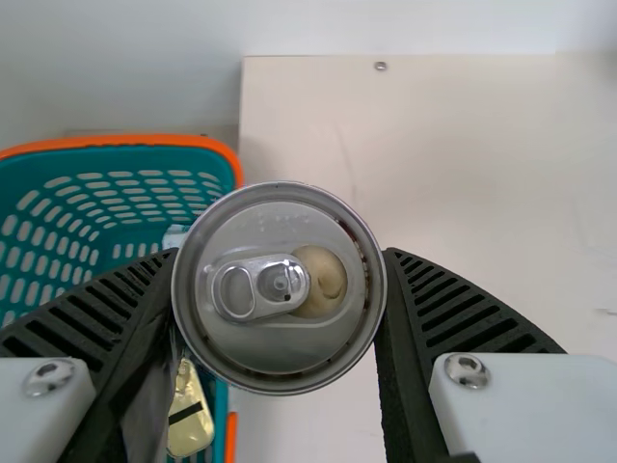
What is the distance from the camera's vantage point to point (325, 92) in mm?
448

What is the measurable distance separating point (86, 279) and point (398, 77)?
47.1 centimetres

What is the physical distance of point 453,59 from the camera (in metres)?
0.464

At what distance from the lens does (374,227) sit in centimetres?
39.1

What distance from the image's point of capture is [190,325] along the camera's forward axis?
9.9 centimetres

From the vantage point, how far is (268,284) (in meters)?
0.100

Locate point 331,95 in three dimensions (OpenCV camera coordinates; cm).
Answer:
(2.7, -15.5, 44.6)

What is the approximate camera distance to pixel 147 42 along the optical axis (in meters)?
0.435

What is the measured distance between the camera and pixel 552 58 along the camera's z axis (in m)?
0.465

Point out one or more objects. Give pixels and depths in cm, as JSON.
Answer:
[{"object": "purple can", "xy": [255, 349], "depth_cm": 10.0}]

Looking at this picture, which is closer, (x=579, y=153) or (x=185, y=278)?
(x=185, y=278)

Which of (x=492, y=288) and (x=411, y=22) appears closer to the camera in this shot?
(x=492, y=288)

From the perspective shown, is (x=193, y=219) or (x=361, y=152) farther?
(x=193, y=219)

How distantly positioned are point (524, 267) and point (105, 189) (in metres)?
0.472

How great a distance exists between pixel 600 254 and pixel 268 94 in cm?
39.9

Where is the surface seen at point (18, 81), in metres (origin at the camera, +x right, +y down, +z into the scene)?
(-0.378, -0.188, 0.485)

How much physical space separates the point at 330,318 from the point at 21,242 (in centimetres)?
42.9

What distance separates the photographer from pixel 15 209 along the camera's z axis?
0.390m
